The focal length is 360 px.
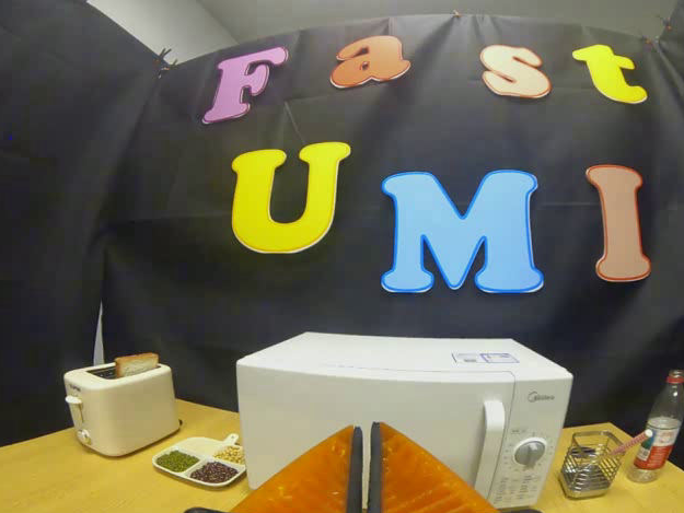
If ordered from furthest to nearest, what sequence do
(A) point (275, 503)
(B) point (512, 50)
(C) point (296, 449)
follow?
(B) point (512, 50)
(C) point (296, 449)
(A) point (275, 503)

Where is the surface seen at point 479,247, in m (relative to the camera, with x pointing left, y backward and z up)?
(-0.283, -0.701, 0.024)

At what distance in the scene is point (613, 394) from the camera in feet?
1.788

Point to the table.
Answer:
[35,512]

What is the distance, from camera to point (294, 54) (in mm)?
964

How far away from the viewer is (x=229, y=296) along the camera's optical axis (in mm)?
821

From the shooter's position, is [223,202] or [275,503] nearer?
[275,503]

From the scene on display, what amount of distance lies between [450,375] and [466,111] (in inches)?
28.48

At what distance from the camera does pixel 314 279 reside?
30.64 inches

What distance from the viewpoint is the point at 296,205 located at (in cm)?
82.5

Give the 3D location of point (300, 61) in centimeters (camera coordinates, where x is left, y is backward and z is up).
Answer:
(14.0, -94.8, 69.0)

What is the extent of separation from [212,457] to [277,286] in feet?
1.455

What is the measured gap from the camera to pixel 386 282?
73.7 cm

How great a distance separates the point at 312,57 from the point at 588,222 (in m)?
0.924

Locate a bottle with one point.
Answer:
(660, 428)

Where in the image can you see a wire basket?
(590, 465)

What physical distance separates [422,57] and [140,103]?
0.970 meters

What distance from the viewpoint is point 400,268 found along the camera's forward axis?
735 millimetres

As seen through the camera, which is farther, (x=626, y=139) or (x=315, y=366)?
(x=626, y=139)

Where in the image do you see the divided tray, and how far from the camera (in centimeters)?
[200, 462], 46.3 centimeters

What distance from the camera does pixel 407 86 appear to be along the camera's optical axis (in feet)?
2.722
